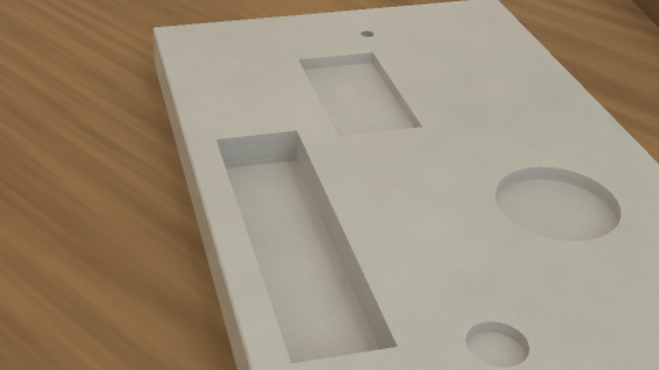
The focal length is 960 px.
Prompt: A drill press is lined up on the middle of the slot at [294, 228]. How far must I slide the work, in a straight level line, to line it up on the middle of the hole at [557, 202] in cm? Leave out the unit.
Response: 7

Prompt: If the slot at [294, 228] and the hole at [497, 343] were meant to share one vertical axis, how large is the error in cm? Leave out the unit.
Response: 6

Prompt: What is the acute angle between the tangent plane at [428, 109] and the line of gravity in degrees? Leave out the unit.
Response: 90

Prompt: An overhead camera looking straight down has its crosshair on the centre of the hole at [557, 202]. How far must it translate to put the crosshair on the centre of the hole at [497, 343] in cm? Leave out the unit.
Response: 6

